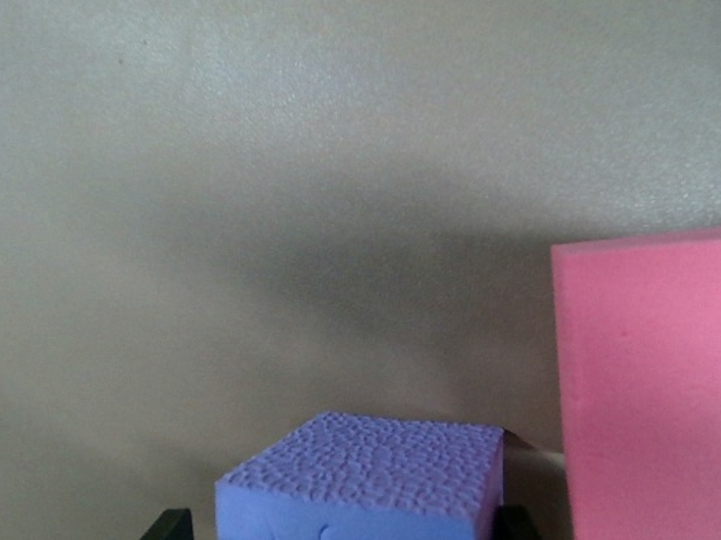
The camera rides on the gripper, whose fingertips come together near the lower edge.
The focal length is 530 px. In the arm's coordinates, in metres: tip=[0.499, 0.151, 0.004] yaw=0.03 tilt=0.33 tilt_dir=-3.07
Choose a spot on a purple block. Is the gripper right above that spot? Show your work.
Purple block: at (365, 535)
Going straight down, the gripper lands at: (346, 517)
Offset right in the image ≈ 0.025 m
Offset up in the image ≈ 0.023 m (measured in the arm's xy plane; from this camera angle, the point appears below the landing spot)
Image right, in the arm's axes = (cos(yaw), sin(yaw)) = (cos(0.03), sin(0.03)) = (1.000, 0.030)
Image up, in the arm's axes = (-sin(yaw), cos(yaw)) = (-0.030, 1.000)
Move = offset right * image right + offset up * image up = 0.025 * (1.000, 0.030) + 0.023 * (-0.030, 1.000) = (0.024, 0.024) m
Goal = tip + move = (0.499, 0.151) + (0.024, 0.024) = (0.523, 0.175) m
Distance to move = sqrt(0.024^2 + 0.024^2) = 0.034 m
Lined up (within 0.02 m)? 0.034 >= 0.02, so no
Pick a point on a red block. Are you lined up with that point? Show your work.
Red block: at (687, 405)
Going straight down, the gripper lands at: (346, 517)
Offset right in the image ≈ 0.082 m
Offset up in the image ≈ 0.056 m
Image right, in the arm's axes = (cos(yaw), sin(yaw)) = (cos(0.03), sin(0.03)) = (1.000, 0.030)
Image up, in the arm's axes = (-sin(yaw), cos(yaw)) = (-0.030, 1.000)
Move = offset right * image right + offset up * image up = 0.082 * (1.000, 0.030) + 0.056 * (-0.030, 1.000) = (0.080, 0.058) m
Goal = tip + move = (0.499, 0.151) + (0.080, 0.058) = (0.579, 0.209) m
Distance to move = sqrt(0.080^2 + 0.058^2) = 0.099 m
Lined up (within 0.02 m)? 0.099 >= 0.02, so no
